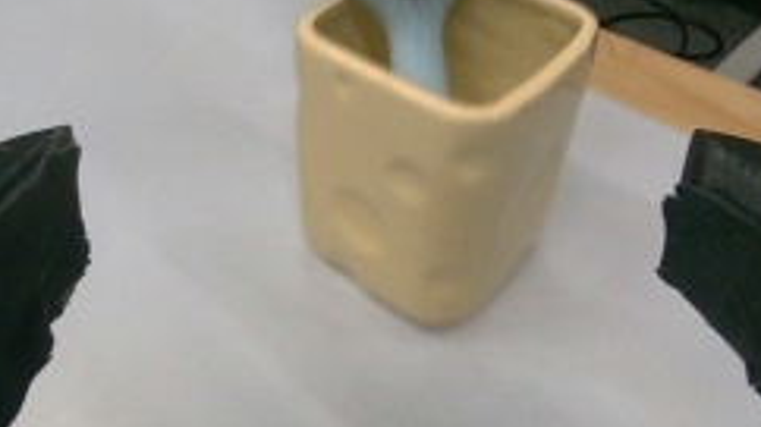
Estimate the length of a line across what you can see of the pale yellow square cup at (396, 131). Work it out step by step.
Real size: about 9.6 cm
Opposite edges: (299, 105), (557, 174)
Size in the image = sqrt((557 - 299)^2 + (174 - 105)^2) = 267 px
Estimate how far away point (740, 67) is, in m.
1.42
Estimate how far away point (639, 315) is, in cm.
26.8
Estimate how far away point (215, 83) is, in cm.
39.2
